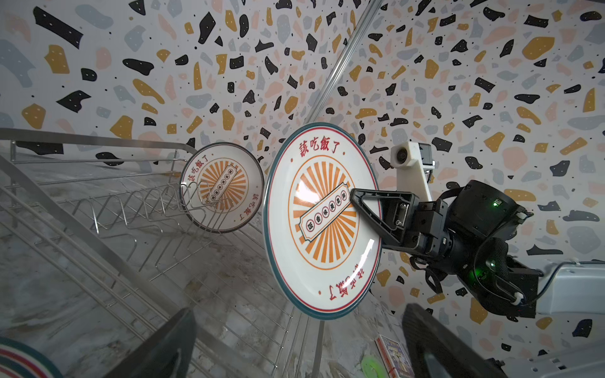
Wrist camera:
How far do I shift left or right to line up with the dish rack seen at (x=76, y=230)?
Left by 19.3 cm.

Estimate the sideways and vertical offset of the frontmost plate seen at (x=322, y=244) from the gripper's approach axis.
Right by 2.6 cm and down by 4.8 cm.

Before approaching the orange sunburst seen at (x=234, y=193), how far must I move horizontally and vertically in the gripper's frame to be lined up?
Left by 13.3 cm and down by 10.5 cm.

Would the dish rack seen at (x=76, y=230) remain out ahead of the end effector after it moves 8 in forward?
Nope.

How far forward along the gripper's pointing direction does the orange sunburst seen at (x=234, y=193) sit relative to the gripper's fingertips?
Approx. 35.0 cm.

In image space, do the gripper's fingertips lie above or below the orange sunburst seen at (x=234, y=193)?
Below.

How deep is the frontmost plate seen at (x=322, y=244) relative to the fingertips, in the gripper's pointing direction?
Approx. 11.2 cm.

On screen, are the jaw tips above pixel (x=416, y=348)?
Yep.

